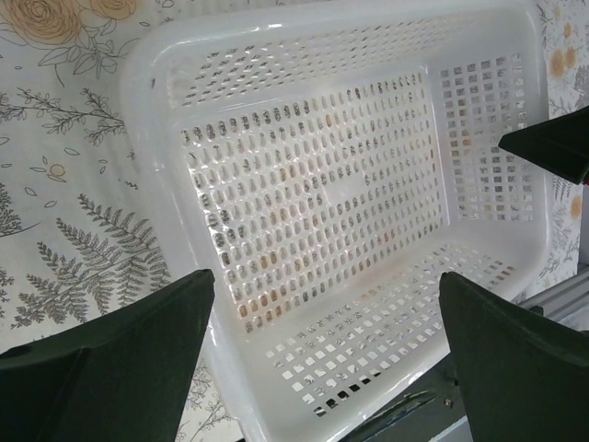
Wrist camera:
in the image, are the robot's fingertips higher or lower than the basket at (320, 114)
lower
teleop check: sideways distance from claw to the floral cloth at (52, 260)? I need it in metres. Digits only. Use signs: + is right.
-0.174
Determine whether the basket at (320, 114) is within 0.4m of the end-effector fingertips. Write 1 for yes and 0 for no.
1
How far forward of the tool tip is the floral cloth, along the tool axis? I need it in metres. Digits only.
0.060
